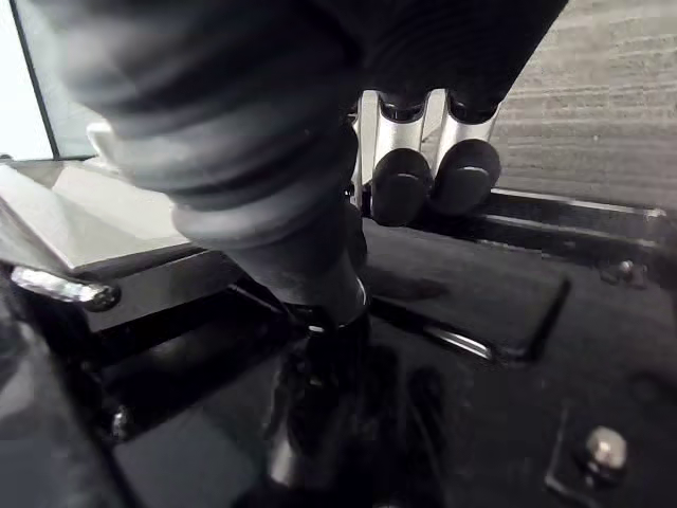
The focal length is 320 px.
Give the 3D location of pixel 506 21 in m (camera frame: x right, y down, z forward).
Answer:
(0.040, -0.056, 0.072)

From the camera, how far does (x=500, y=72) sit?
8.9cm

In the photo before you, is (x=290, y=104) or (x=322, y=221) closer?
(x=290, y=104)

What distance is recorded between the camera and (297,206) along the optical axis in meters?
0.077

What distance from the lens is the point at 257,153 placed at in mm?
63

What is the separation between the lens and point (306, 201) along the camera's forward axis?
77 millimetres

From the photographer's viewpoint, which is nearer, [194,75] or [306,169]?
[194,75]

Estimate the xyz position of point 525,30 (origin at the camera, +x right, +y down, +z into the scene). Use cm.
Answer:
(4.6, -5.6, 7.6)

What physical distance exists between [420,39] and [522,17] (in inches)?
0.93

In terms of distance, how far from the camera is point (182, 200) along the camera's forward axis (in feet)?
0.244

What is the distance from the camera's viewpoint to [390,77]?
3.25 inches

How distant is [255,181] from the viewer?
0.224 feet

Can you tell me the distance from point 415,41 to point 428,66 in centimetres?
1.1

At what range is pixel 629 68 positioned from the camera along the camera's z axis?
0.391 m

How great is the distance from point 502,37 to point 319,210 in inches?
2.38

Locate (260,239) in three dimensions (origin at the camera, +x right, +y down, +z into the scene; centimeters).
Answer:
(-1.7, -0.7, 8.0)

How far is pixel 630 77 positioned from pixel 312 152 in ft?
1.782

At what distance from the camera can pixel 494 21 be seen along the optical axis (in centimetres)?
7.2

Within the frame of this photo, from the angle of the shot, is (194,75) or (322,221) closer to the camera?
(194,75)

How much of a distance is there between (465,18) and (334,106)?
3.6cm

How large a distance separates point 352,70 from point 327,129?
12 millimetres
